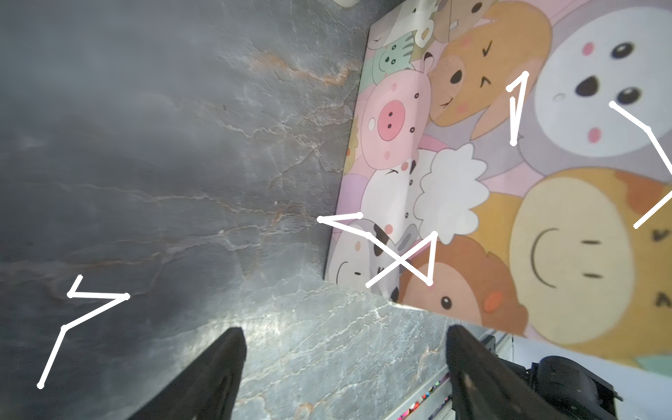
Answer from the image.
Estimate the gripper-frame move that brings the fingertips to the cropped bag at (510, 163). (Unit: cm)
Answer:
right: 7.2, up: 5.8 and forward: 3.5
